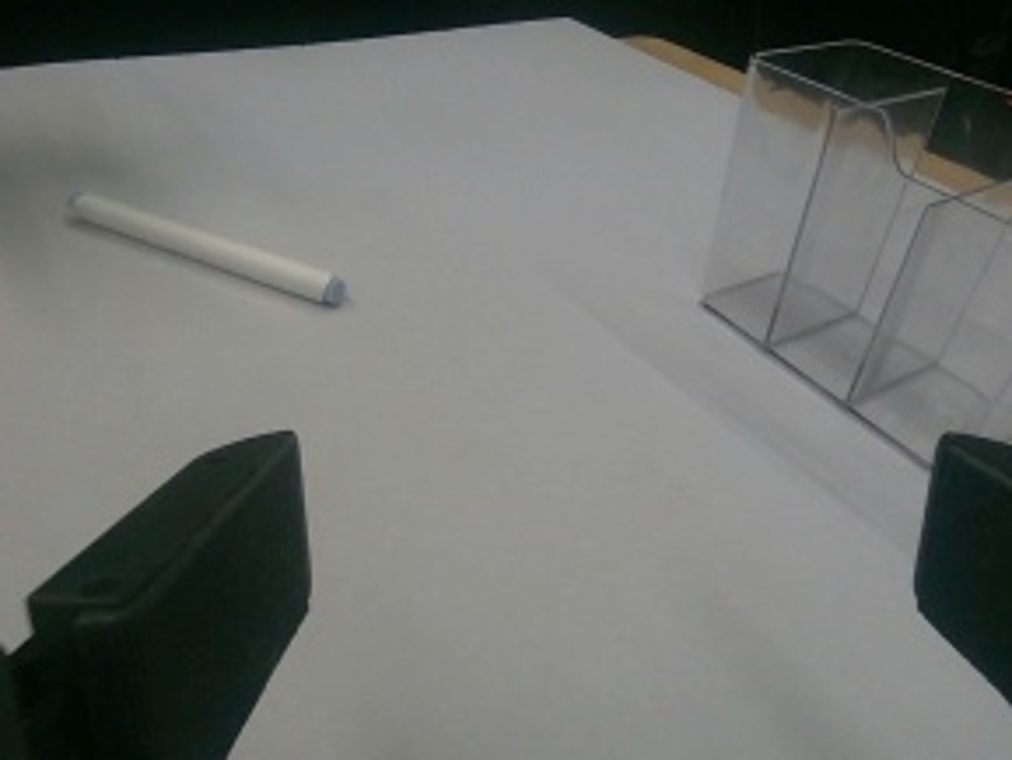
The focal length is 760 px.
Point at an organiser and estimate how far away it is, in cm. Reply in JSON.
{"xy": [943, 211], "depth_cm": 22.3}
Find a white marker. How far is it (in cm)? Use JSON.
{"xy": [260, 267], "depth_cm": 30.9}
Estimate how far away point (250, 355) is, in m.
0.28
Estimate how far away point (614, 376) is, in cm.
28.6
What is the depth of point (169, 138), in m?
0.42
